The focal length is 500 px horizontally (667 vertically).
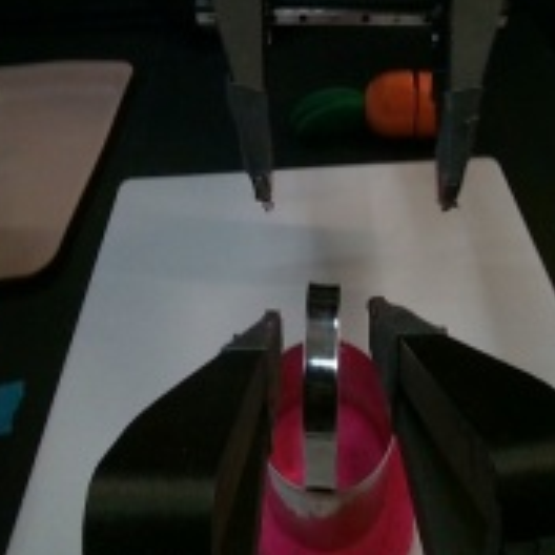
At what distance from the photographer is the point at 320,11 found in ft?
0.66

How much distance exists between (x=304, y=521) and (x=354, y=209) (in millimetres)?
170

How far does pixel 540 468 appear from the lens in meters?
0.07

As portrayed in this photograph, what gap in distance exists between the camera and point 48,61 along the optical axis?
0.47 metres

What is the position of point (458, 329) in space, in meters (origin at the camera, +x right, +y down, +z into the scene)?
(0.095, 0.020, 0.254)

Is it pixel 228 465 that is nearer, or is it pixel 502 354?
pixel 228 465

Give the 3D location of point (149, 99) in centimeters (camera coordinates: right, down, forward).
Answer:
(-10.7, -11.2, 41.5)

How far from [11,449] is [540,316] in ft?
0.88

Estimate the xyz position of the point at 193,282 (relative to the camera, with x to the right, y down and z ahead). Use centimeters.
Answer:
(-4.8, 0.2, 28.9)

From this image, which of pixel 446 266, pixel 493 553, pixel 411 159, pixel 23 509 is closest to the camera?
pixel 493 553

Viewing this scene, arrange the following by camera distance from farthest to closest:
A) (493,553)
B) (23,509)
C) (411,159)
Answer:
(411,159)
(23,509)
(493,553)

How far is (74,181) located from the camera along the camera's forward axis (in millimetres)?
356

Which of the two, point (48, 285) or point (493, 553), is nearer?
point (493, 553)

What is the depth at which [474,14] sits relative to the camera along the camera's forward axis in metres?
0.19

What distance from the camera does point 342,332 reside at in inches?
10.24

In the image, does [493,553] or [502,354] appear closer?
[493,553]

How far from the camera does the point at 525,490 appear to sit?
0.231 feet

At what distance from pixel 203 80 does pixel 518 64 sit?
10.76 inches

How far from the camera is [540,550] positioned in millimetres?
70

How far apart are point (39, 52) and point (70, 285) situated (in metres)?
0.28

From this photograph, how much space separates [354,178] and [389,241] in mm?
53

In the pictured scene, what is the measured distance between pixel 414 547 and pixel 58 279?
0.23m

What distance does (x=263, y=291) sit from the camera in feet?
0.92
